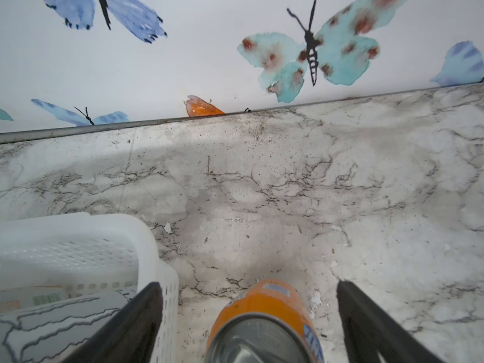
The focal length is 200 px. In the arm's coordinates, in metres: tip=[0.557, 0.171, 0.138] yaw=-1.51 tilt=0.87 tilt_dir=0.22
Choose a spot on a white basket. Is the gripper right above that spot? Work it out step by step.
White basket: pixel (84, 252)
Spot straight below the gripper: (251, 292)
Error right in the image ≈ -0.158 m
Error up in the image ≈ 0.023 m
Image right, in the arm's axes = (cos(yaw), sin(yaw)) = (cos(-1.51), sin(-1.51)) = (0.061, -0.998)
Image up, in the arm's axes = (-sin(yaw), cos(yaw)) = (0.998, 0.061)
Move = error right × image right + error up × image up = -0.158 × (0.061, -0.998) + 0.023 × (0.998, 0.061) = (0.013, 0.159) m
Target = tip + move = (0.557, 0.171) + (0.013, 0.159) = (0.570, 0.330) m
Distance to move = √(0.013² + 0.159²) = 0.160 m
Lined up (within 0.02 m)? 0.160 ≥ 0.02, so no
